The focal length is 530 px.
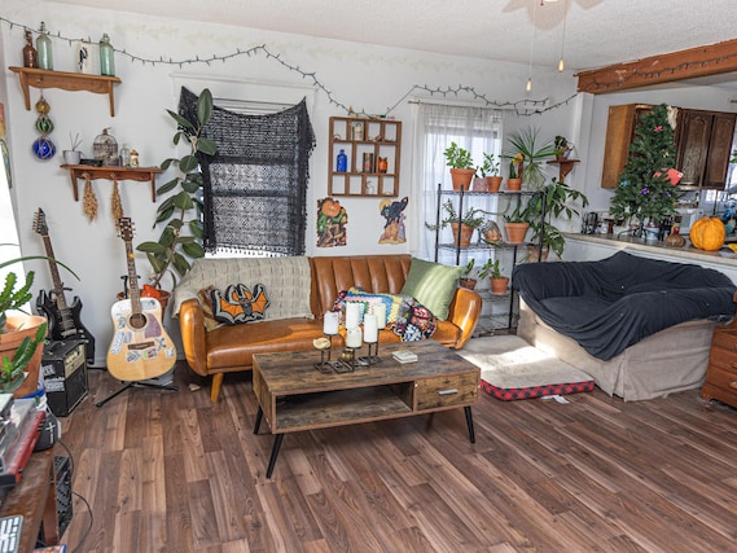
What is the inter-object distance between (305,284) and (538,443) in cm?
200

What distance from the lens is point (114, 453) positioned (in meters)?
2.72

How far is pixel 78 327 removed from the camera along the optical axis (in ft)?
12.0

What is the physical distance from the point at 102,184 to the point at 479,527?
3.37 metres

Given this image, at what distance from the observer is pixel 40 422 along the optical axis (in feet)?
5.45

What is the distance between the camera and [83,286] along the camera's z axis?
3925 millimetres

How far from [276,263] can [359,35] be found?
6.15ft

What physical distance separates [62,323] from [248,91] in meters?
2.12

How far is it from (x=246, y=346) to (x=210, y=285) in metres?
0.66

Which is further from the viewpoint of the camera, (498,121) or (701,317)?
(498,121)

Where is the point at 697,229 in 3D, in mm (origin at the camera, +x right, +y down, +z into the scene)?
(2624, -372, 4282)

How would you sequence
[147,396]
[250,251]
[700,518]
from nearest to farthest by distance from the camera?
[700,518] → [147,396] → [250,251]

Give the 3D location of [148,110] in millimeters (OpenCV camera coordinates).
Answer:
(-1608, -1211, 3897)

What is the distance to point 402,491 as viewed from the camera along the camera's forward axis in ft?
8.07

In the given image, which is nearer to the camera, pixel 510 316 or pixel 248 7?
pixel 248 7

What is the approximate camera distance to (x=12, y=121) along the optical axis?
3.59 meters

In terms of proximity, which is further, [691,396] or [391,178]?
[391,178]

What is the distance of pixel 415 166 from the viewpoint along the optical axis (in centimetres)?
469

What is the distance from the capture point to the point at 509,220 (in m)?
4.90

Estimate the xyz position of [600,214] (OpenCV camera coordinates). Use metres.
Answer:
(2.45, -0.66, 5.66)

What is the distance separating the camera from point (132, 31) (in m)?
3.77

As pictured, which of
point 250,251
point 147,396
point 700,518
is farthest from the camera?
point 250,251

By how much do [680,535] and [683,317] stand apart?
1675 mm
